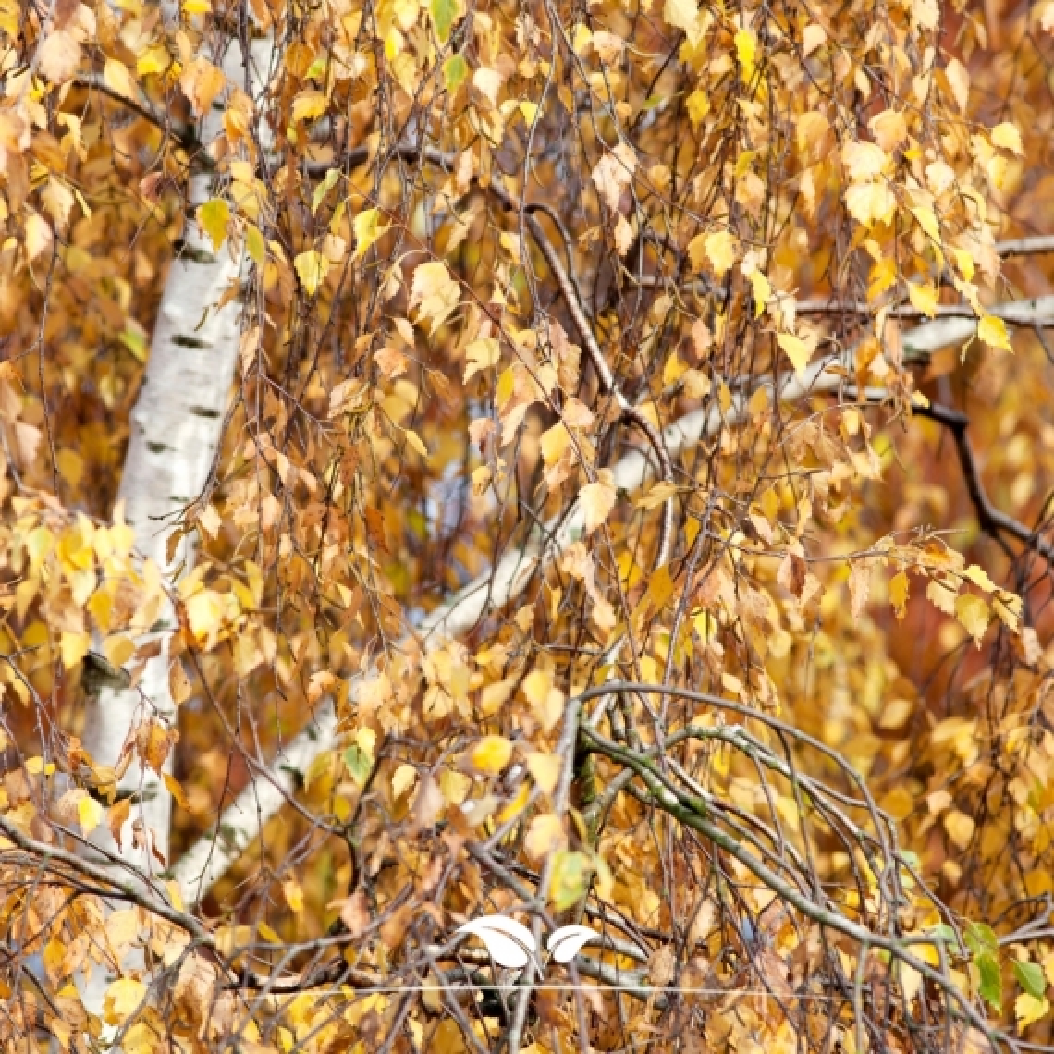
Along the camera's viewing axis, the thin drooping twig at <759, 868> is 121cm out.
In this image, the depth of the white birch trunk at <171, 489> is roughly 175cm.
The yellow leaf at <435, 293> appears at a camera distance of 146cm.
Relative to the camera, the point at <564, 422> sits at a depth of 146cm.
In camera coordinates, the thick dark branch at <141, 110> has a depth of 177cm.
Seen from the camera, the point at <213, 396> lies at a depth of 176cm.
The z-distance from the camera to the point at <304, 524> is 153cm.
